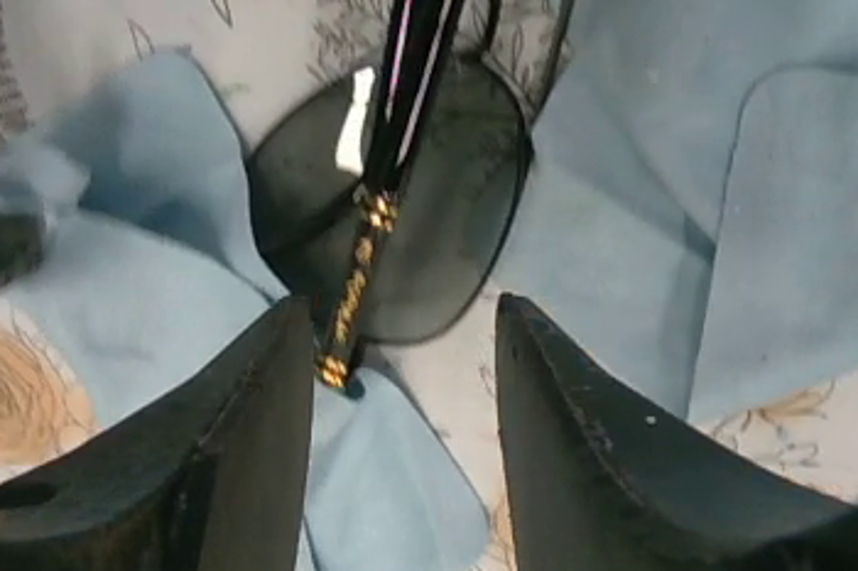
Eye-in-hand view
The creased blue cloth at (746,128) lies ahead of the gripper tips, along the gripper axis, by 0.036 metres.
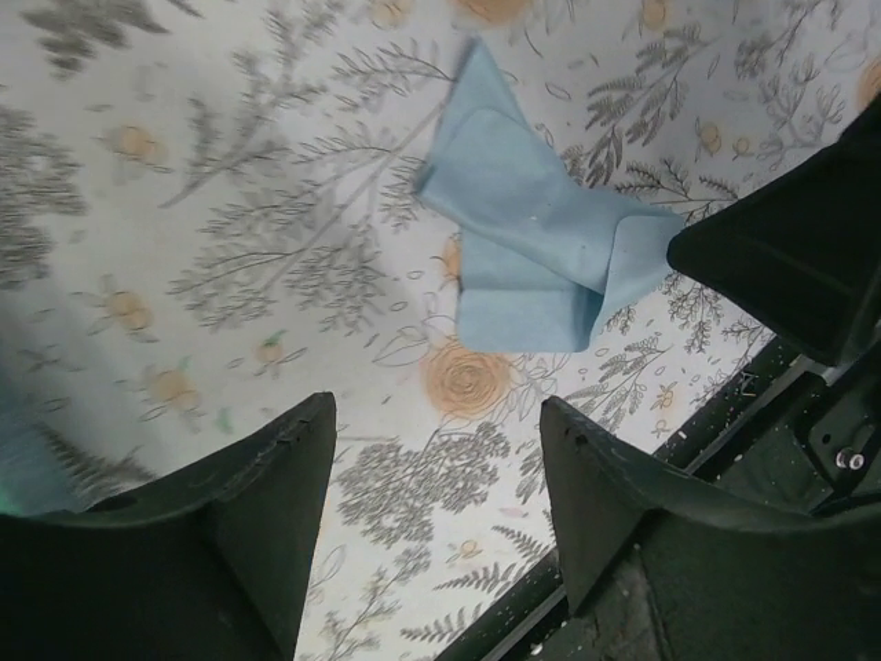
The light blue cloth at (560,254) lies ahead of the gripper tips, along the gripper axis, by 0.101 metres.
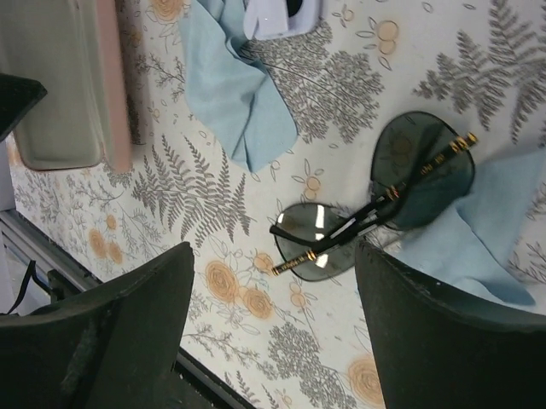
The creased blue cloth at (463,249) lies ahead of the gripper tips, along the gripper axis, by 0.012 metres.
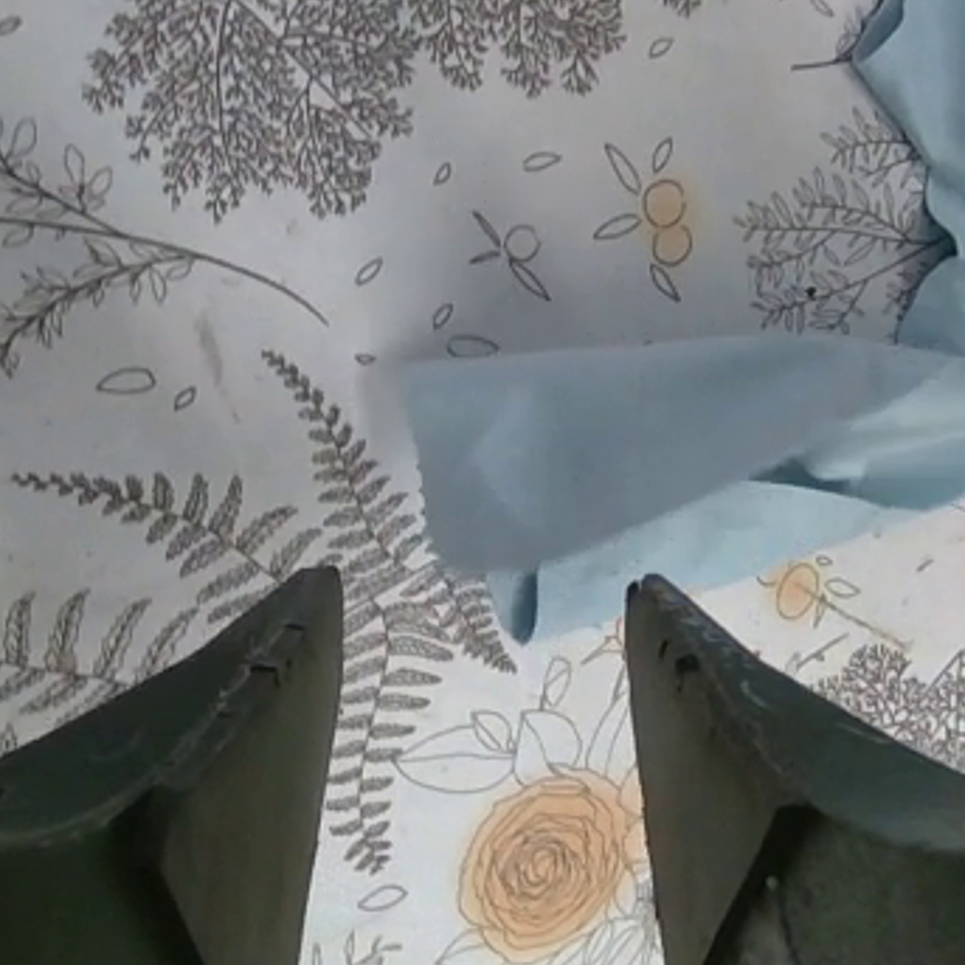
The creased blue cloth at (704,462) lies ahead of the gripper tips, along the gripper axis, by 0.024 metres.
